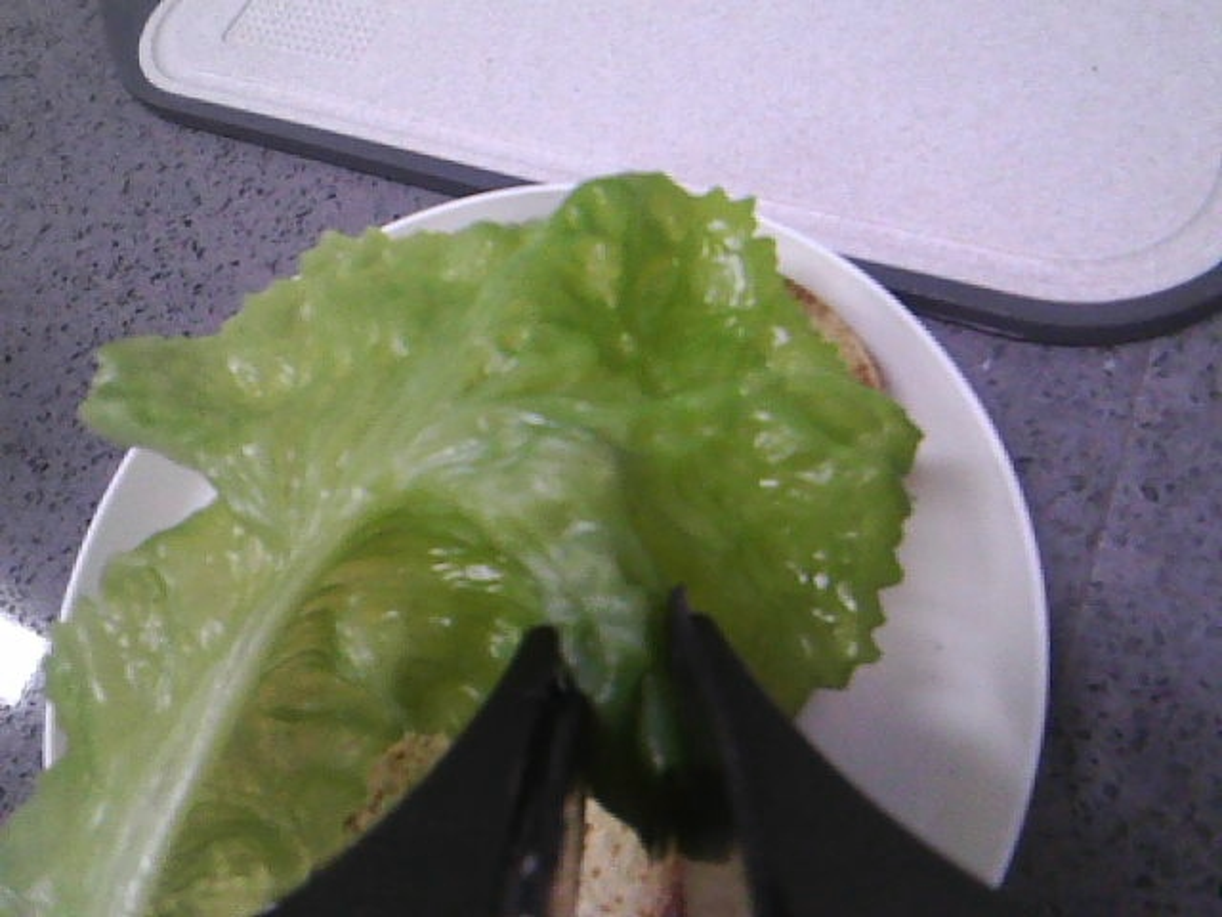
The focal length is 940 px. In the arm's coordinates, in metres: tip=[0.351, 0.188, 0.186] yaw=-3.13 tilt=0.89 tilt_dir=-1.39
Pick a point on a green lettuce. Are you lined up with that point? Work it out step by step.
Green lettuce: pixel (468, 438)
Going straight down, the gripper lands at: (629, 694)
Error right in the image ≈ -0.016 m
Error up in the image ≈ 0.029 m
Image right, in the arm's axes = (cos(yaw), sin(yaw)) = (cos(-3.13), sin(-3.13)) = (-1.000, -0.012)
Image up, in the arm's axes = (-sin(yaw), cos(yaw)) = (0.012, -1.000)
Move = error right · image right + error up · image up = -0.016 · (-1.000, -0.012) + 0.029 · (0.012, -1.000) = (0.016, -0.029) m
New position = tip + move = (0.351, 0.188) + (0.016, -0.029) = (0.367, 0.159) m
Distance to move = √(0.016² + (-0.029)²) = 0.033 m
Lined up (within 0.02 m)? 0.033 ≥ 0.02, so no
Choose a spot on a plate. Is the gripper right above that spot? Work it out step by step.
Plate: pixel (936, 726)
Going straight down, the gripper lands at: (629, 694)
Error right in the image ≈ 0.041 m
Error up in the image ≈ 0.006 m, ignoring height (the point only appears below the landing spot because of the viewpoint)
Image right, in the arm's axes = (cos(yaw), sin(yaw)) = (cos(-3.13), sin(-3.13)) = (-1.000, -0.012)
Image up, in the arm's axes = (-sin(yaw), cos(yaw)) = (0.012, -1.000)
Move = error right · image right + error up · image up = 0.041 · (-1.000, -0.012) + 0.006 · (0.012, -1.000) = (-0.041, -0.006) m
New position = tip + move = (0.351, 0.188) + (-0.041, -0.006) = (0.310, 0.182) m
Distance to move = √((-0.041)² + (-0.006)²) = 0.041 m
Lined up (within 0.02 m)? 0.041 ≥ 0.02, so no
